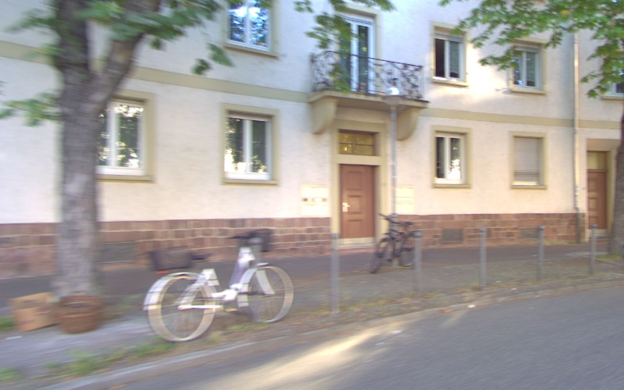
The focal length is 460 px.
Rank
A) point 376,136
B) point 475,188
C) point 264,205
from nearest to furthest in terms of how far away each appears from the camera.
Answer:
point 264,205, point 376,136, point 475,188

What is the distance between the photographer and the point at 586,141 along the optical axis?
15.4 m

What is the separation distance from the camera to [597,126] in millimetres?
15478

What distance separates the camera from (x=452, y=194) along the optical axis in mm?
13781

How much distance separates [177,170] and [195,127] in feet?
3.28

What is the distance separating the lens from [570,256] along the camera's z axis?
1114 cm

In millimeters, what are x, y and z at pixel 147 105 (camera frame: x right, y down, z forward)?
(-3401, -1789, 9690)

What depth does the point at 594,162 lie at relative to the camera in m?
17.1

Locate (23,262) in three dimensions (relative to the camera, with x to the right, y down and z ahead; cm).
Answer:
(-507, 114, 828)

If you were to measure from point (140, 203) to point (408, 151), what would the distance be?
7369 mm

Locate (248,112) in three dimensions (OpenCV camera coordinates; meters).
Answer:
(-1.50, -1.91, 11.10)

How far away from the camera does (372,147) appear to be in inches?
522

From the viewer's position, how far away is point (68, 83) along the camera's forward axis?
18.6 feet

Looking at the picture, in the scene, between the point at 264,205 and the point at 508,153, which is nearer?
the point at 264,205

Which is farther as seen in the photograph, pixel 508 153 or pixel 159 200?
pixel 508 153

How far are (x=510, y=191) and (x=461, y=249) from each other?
10.1 feet

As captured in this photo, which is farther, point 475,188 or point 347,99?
point 475,188

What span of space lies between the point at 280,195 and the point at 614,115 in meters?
12.2

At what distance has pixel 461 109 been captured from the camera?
13.9 m

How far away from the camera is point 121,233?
927cm

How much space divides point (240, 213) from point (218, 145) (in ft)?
5.18

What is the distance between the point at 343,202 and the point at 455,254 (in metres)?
3.18

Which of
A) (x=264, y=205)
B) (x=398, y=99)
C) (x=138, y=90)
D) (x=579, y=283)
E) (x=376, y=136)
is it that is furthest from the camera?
(x=376, y=136)
